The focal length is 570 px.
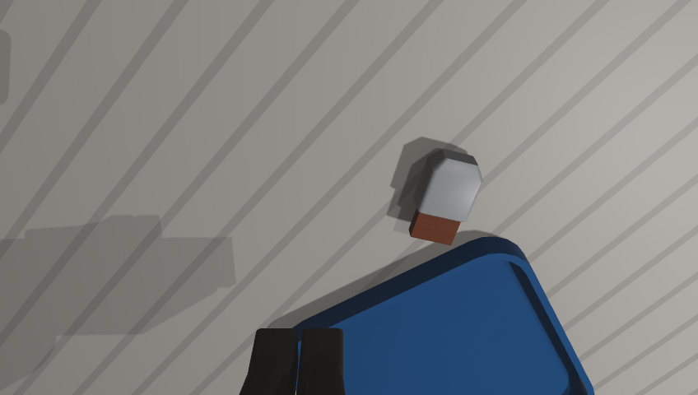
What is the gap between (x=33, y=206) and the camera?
0.874ft

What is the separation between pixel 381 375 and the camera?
322 mm

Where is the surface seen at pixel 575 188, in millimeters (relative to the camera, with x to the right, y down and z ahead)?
(108, -5, 272)

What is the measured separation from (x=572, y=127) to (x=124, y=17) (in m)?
0.20

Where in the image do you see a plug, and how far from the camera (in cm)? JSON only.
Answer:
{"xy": [444, 196], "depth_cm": 25.3}

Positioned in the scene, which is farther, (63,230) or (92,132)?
(63,230)

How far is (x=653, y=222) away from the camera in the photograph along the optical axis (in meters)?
0.28

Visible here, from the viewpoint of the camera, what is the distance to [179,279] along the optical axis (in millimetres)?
289

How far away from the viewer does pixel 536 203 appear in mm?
275

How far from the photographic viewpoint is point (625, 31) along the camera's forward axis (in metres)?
0.24

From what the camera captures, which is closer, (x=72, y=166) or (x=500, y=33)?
(x=500, y=33)

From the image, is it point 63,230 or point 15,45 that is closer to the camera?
point 15,45

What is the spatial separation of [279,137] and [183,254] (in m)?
0.08

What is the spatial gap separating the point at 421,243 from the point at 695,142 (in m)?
0.13

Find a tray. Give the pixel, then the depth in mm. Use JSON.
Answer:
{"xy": [456, 330], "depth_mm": 308}

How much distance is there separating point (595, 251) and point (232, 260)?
184 millimetres

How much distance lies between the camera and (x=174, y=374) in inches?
12.60

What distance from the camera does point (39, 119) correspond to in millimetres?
247

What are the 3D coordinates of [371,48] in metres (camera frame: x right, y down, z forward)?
(0.009, -0.062, 0.237)
